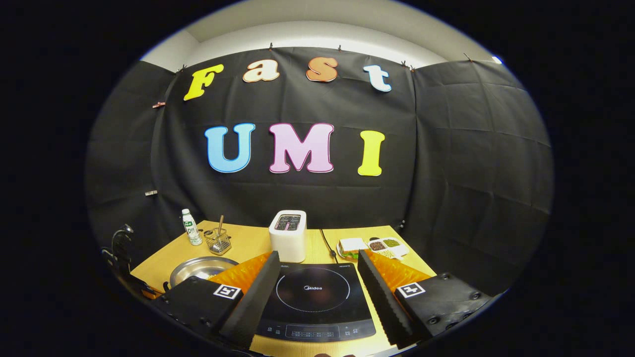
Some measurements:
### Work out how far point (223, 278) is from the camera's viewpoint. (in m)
0.080 m

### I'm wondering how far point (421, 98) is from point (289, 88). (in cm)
103.2 cm

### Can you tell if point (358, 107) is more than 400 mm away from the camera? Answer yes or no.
yes

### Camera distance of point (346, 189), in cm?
99.9 cm

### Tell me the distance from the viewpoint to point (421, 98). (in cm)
92.3 cm

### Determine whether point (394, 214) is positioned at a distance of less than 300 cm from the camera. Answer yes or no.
yes

